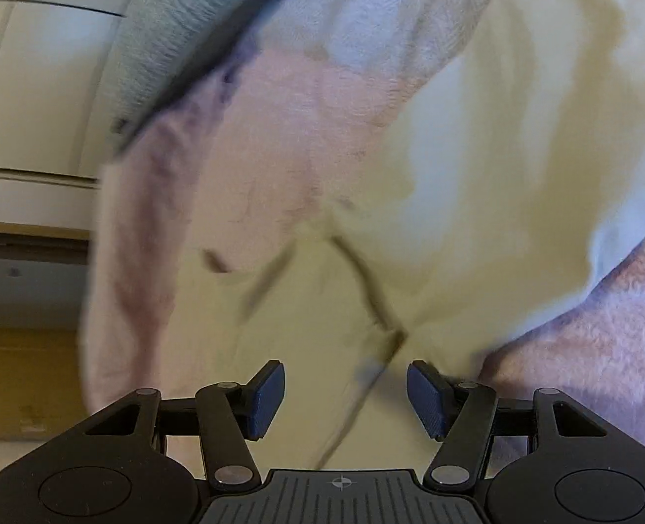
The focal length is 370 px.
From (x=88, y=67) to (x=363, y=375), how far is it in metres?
1.904

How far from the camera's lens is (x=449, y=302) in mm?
164

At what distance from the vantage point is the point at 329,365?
0.228 meters

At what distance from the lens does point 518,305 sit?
133 mm

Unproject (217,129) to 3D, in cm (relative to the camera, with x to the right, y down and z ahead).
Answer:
(-12.6, -15.8, 40.8)

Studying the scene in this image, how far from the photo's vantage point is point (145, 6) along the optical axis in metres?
0.312

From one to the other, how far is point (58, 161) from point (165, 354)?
1.658 meters

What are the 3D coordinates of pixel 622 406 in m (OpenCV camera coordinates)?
(0.115, 0.054, 0.099)

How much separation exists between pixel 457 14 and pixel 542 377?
20.4 centimetres

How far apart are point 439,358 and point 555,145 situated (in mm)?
109

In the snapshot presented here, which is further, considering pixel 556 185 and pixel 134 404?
pixel 556 185

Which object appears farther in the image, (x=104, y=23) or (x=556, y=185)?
(x=104, y=23)

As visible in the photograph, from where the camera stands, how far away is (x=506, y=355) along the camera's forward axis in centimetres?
14.1

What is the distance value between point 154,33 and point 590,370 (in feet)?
1.538

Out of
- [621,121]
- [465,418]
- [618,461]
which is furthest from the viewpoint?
[621,121]

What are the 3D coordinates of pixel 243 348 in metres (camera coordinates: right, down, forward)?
(-0.070, 0.075, 0.315)

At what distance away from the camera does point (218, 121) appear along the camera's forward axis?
0.409 m

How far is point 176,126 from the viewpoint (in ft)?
1.396

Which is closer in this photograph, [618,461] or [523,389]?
[618,461]

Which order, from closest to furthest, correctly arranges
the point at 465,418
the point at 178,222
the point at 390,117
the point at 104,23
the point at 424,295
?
the point at 465,418
the point at 424,295
the point at 390,117
the point at 178,222
the point at 104,23

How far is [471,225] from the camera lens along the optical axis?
0.160 meters

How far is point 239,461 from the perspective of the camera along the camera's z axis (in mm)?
61

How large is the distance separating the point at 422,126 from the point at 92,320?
0.606 meters
